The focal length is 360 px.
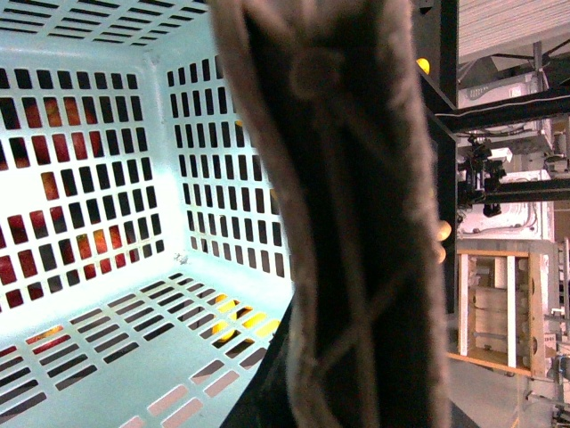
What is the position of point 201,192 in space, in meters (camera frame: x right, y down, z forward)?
(-0.074, -0.024, 0.317)

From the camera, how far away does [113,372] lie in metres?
0.23

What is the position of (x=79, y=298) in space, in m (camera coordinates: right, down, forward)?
(-0.168, 0.065, 0.290)

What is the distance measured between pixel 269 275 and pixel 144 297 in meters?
0.11

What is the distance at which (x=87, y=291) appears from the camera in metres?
0.29

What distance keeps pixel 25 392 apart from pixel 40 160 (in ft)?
0.52

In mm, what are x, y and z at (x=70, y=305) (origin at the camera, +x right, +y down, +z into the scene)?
(-173, 70, 286)

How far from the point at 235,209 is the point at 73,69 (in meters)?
0.16

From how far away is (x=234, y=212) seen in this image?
304 mm

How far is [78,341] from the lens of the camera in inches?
10.30

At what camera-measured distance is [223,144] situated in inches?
11.55

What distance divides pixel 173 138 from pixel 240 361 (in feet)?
0.65

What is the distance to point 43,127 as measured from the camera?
0.25 m

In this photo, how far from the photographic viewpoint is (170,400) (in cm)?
21.6

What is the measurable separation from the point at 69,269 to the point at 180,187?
114mm

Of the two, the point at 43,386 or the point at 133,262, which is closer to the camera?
the point at 43,386

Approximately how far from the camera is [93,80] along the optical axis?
0.27 meters

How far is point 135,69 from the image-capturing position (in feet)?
0.96

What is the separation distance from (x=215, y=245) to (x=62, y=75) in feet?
0.60
